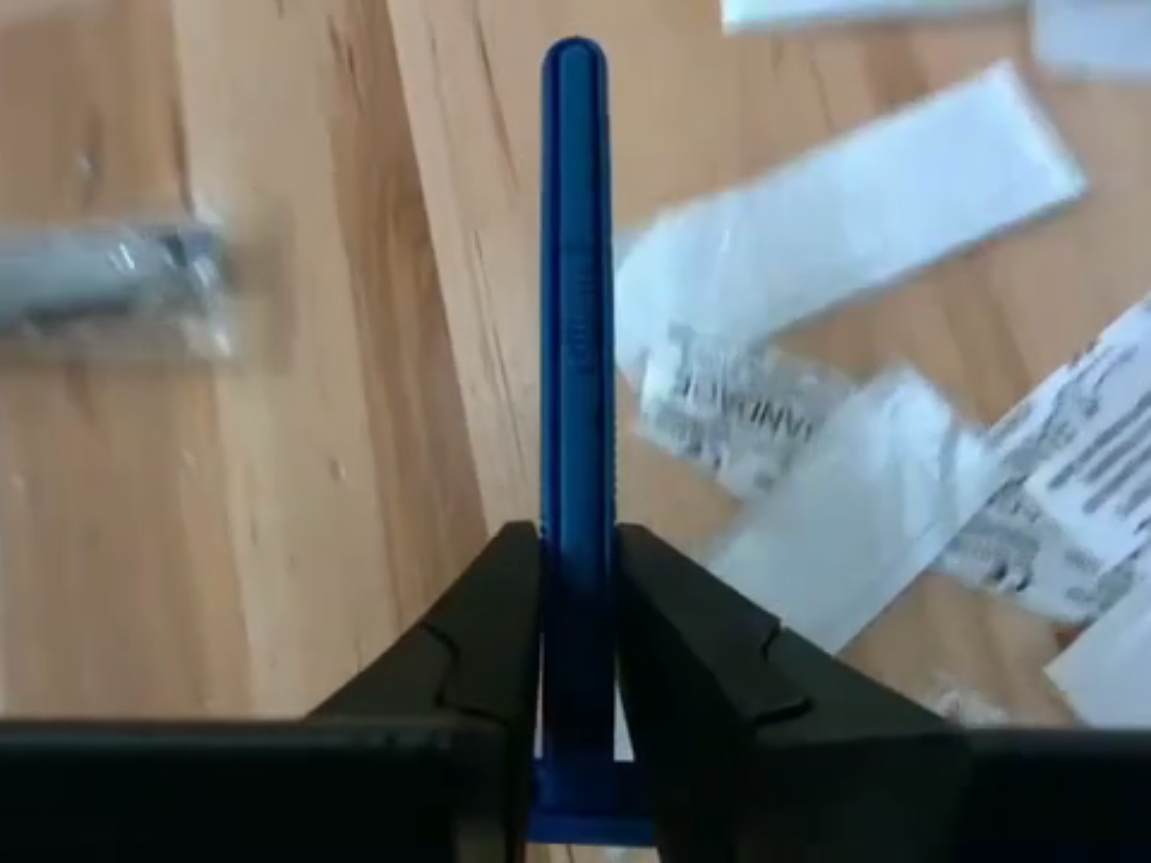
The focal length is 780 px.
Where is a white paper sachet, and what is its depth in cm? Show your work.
Location: (826, 550)
Endpoints: (800, 459), (922, 570)
Apparent size = √((922 - 800)² + (570 - 459)²) = 165 px
True size ≈ 2.6 cm
Depth = focal length × true size / apparent size = 780 × 2.6 / 165 = 12.3 cm
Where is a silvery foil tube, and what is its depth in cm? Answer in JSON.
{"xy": [118, 286], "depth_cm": 13.9}
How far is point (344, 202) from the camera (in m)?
0.15
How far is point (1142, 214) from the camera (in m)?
0.14
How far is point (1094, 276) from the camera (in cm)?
13.8
